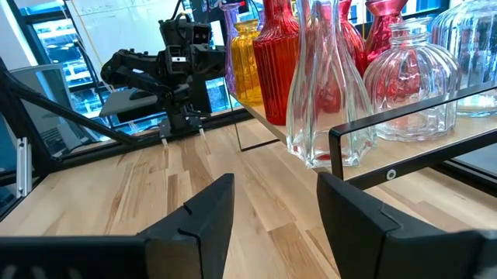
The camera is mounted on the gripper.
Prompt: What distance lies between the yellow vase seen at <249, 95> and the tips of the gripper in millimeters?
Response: 270 mm.

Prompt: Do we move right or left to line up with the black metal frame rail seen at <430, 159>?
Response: Right.

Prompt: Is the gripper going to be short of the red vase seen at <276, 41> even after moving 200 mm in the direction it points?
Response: No.

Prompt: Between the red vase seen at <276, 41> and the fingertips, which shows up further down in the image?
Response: The fingertips.

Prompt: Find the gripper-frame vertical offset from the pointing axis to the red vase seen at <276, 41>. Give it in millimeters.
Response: Up by 60 mm.

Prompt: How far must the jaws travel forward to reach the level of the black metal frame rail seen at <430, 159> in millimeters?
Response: 57 mm.

